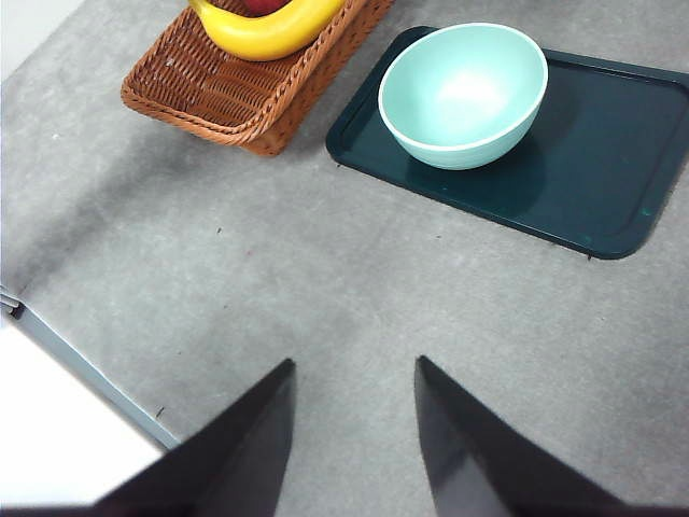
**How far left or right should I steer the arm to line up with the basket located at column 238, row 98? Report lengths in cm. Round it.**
12 centimeters left

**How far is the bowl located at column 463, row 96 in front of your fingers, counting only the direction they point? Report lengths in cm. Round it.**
around 32 centimeters

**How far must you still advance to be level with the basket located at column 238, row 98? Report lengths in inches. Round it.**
around 17 inches

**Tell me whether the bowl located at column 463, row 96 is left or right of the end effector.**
right

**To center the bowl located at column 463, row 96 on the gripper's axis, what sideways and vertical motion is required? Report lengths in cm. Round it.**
9 centimeters right / 5 centimeters up

